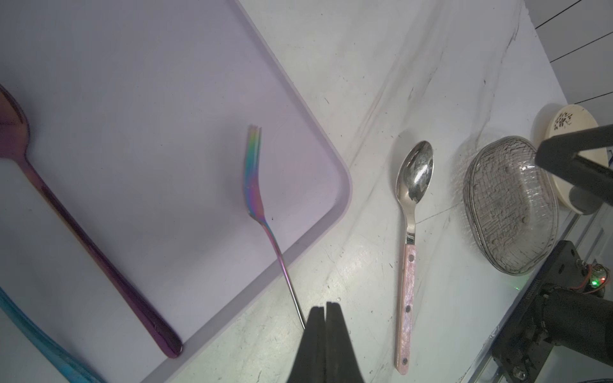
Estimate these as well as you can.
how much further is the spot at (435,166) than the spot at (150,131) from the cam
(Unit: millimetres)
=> ~85 mm
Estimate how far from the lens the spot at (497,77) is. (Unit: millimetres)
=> ~275 mm
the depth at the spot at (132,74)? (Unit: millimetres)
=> ~149 mm
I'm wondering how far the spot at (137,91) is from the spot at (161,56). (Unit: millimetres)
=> ~30 mm
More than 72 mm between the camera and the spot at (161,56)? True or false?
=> true
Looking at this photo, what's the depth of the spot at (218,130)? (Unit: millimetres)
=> ~165 mm
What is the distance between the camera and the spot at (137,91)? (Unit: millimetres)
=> ~149 mm
